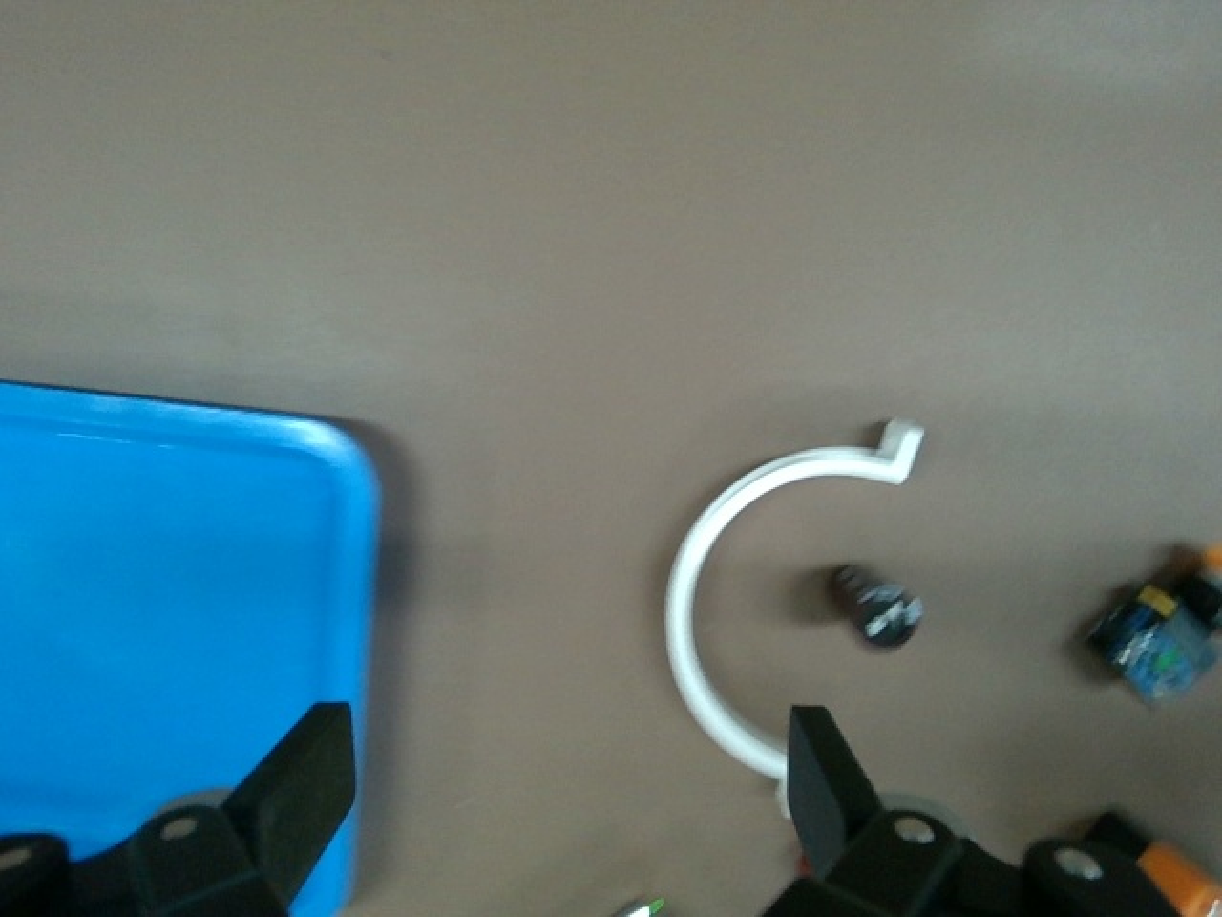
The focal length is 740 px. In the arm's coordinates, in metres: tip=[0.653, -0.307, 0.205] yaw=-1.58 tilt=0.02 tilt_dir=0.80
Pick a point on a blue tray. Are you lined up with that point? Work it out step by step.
Blue tray: at (188, 543)
Spot straight below the gripper: (602, 558)
Offset right in the picture: about -0.211 m
Offset up in the picture: about 0.010 m
Picture right, in the arm's axes = (cos(yaw), sin(yaw)) = (cos(-1.58), sin(-1.58)) = (-0.009, -1.000)
Picture up, in the arm's axes = (-sin(yaw), cos(yaw)) = (1.000, -0.009)
Move = offset right * picture right + offset up * picture up = -0.211 * (-0.009, -1.000) + 0.010 * (1.000, -0.009) = (0.012, 0.211) m
Target = tip + move = (0.653, -0.307) + (0.012, 0.211) = (0.665, -0.096) m
Length of the move = sqrt(0.012^2 + 0.211^2) = 0.211 m
Lined up (within 0.02 m)? 0.211 >= 0.02, so no
